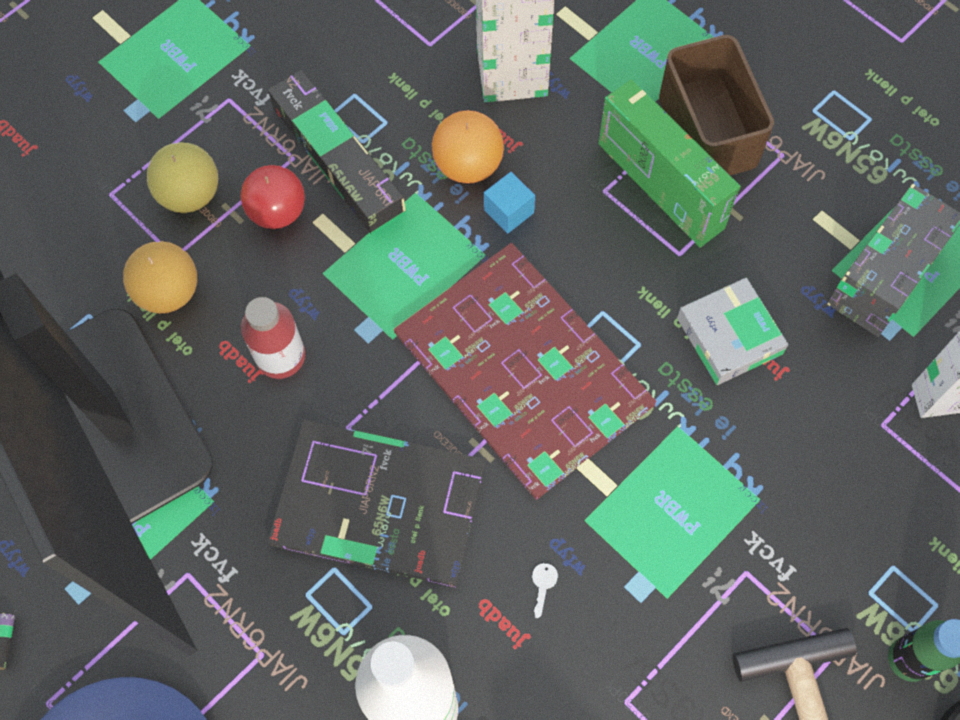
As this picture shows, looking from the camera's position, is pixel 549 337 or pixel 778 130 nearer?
pixel 549 337

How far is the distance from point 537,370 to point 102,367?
447 mm

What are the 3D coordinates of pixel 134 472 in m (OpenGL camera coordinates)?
(-0.343, -0.112, -1.232)

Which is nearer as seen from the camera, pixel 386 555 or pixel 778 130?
pixel 386 555

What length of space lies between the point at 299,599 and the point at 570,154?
1.846ft

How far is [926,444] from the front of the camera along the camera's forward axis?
4.080ft

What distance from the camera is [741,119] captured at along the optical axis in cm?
137.9

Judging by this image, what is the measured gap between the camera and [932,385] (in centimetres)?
121.4

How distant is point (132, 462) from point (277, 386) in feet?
0.531

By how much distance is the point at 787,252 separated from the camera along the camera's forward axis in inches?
52.14

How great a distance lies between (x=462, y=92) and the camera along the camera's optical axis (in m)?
1.403

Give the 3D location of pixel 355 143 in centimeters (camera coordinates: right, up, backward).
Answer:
(-13.4, 23.3, -133.5)

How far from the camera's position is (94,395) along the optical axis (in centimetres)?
114.0

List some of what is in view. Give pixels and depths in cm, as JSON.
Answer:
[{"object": "bin", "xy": [717, 102], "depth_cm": 139.1}, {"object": "monitor", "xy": [123, 439], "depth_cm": 124.5}]

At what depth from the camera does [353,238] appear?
133.7cm

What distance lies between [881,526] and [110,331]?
804 millimetres

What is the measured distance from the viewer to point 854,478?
4.040 ft
